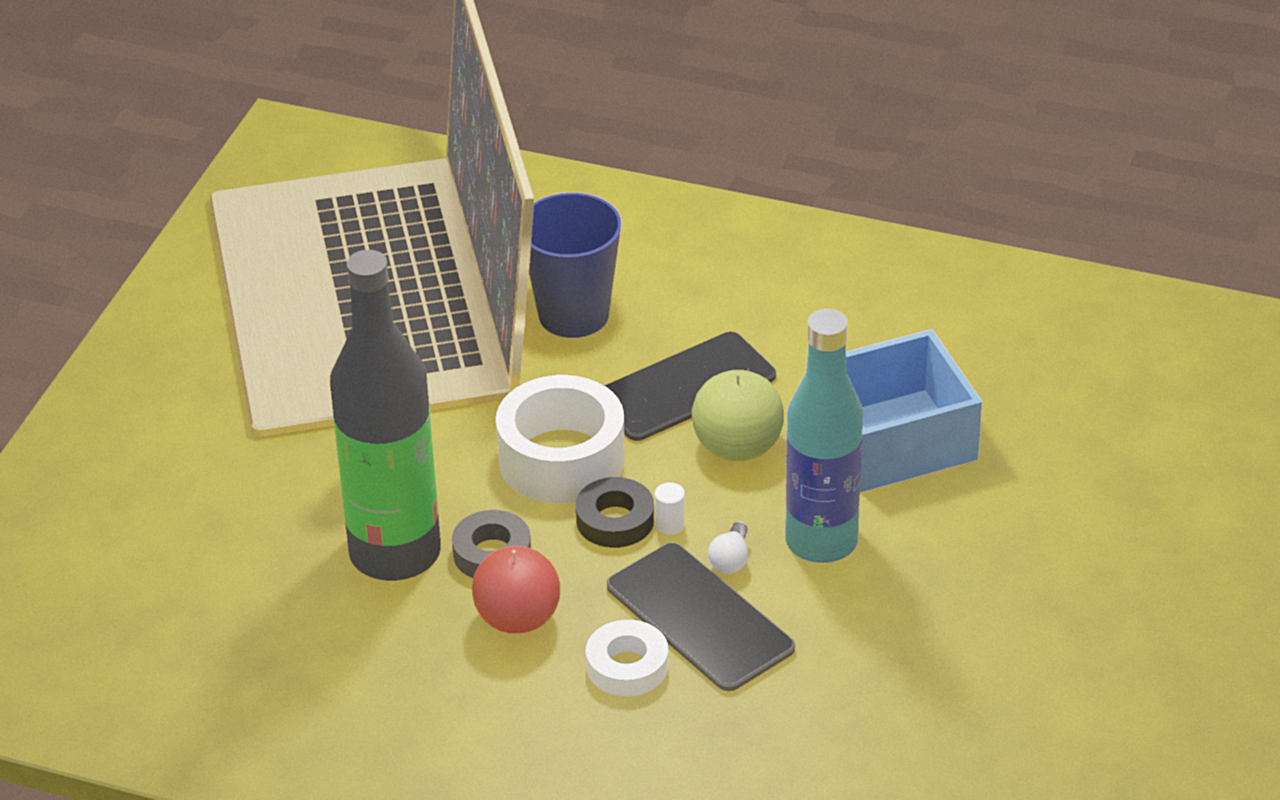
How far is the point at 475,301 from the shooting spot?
9.133 ft

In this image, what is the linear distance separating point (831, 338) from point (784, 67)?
2.026 metres

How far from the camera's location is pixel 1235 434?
2.654 metres

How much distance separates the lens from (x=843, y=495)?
250.3cm

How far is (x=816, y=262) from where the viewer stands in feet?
9.301

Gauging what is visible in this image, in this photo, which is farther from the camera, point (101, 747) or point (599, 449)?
point (599, 449)

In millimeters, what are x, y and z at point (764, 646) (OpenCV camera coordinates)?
(98, 193, 2468)

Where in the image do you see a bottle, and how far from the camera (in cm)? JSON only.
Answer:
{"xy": [824, 449], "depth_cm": 246.5}

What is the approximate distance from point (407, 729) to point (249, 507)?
28.9 cm

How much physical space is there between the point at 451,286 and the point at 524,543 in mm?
343

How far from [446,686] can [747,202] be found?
25.76 inches

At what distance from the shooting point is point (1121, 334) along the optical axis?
2.753 metres

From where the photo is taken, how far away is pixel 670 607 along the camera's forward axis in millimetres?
2502

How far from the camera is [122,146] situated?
4.281 m

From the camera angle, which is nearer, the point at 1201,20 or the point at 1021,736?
the point at 1021,736

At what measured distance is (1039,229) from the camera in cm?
411.1

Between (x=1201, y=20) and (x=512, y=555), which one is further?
(x=1201, y=20)

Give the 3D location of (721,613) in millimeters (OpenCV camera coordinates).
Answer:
(65, 169, 2496)
